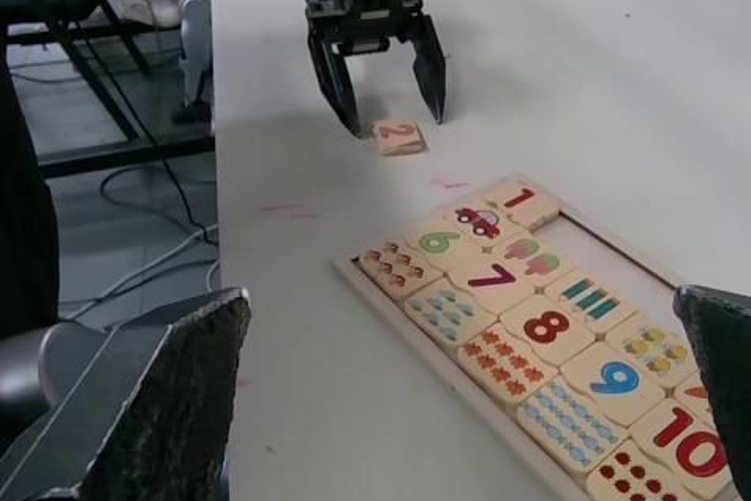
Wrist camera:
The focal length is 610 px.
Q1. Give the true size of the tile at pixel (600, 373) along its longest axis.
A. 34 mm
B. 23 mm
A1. A.

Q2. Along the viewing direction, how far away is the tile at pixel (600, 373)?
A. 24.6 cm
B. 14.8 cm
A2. A.

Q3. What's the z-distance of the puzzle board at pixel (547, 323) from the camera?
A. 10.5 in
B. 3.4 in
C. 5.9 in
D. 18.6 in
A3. A.

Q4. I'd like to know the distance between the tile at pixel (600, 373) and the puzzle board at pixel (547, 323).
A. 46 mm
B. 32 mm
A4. B.

